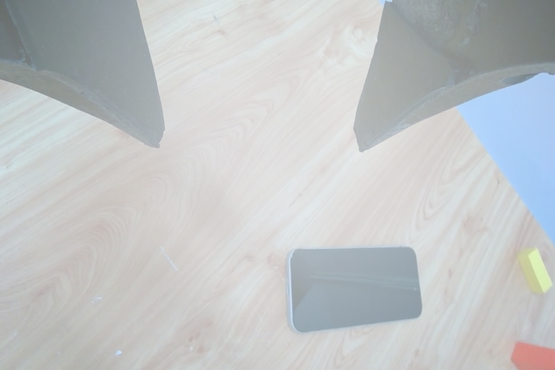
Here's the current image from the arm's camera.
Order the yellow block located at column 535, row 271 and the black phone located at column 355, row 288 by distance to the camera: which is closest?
the black phone
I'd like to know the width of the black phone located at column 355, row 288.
approx. 6.9cm
